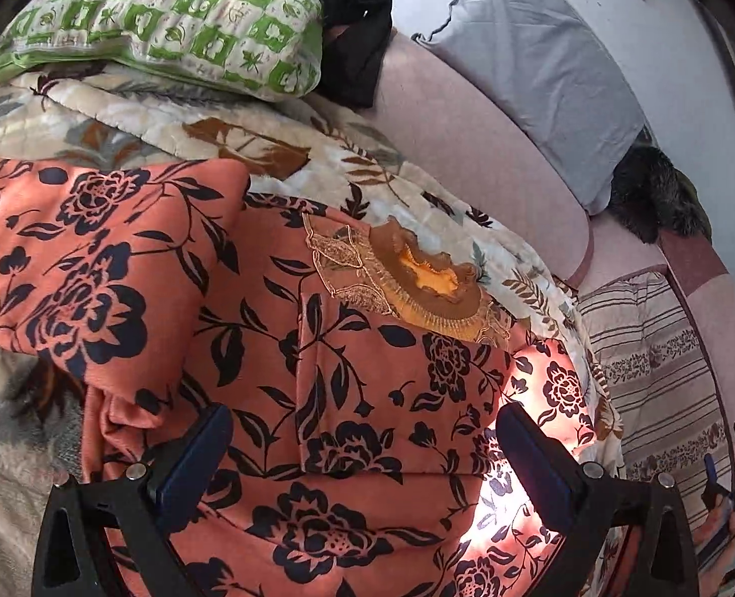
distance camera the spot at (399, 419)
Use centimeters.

Roughly 19.7 cm from the viewpoint.

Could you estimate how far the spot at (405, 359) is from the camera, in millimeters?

It's about 224 mm away.

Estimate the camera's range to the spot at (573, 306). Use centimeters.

It's roughly 66.6 cm from the lens.

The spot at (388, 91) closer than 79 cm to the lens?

Yes

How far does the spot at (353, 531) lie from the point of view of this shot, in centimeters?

Depth: 12.4 cm.

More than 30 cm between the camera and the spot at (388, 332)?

No

